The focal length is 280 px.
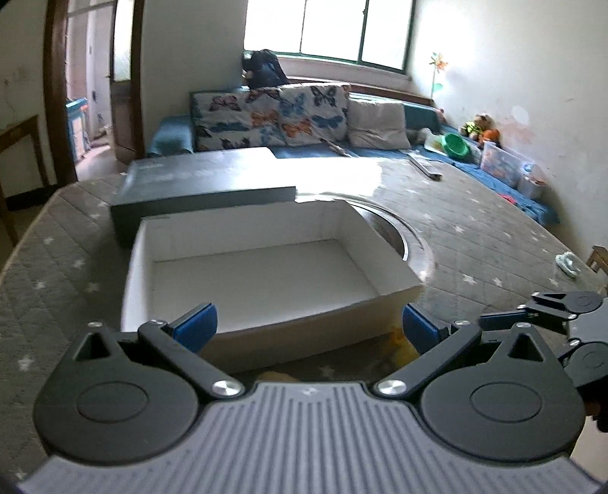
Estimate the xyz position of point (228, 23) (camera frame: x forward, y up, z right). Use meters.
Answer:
(1.567, 1.552, -0.591)

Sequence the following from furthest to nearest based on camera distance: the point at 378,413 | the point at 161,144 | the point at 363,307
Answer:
the point at 161,144 > the point at 363,307 > the point at 378,413

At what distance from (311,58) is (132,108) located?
5.818 feet

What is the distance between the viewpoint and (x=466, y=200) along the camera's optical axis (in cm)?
63.6

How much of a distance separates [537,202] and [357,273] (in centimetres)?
215.0

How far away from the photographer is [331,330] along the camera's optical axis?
24.1 cm

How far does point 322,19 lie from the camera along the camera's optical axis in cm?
235.6

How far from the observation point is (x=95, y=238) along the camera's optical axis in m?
0.365

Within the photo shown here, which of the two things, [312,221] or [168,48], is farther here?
[168,48]

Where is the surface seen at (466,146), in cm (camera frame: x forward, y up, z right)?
(211.9, 78.9, 136.4)

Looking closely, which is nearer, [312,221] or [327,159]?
[312,221]

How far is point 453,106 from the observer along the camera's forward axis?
2.448 m

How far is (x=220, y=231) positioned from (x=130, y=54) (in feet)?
6.695

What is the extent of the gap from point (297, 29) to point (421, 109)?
152.1 cm

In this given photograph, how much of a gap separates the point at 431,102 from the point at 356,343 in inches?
124.30

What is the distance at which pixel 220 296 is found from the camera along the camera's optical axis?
0.309 meters

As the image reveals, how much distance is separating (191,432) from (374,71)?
336.4 centimetres

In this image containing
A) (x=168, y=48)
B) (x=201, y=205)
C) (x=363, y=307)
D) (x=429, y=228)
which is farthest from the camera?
(x=168, y=48)

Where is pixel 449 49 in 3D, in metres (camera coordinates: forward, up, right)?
(2.244, 1.992, 1.484)

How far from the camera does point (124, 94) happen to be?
191.6 cm

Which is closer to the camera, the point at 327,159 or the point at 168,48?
the point at 327,159

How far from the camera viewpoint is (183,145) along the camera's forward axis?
49.10 inches

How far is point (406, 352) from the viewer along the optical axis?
0.888 ft
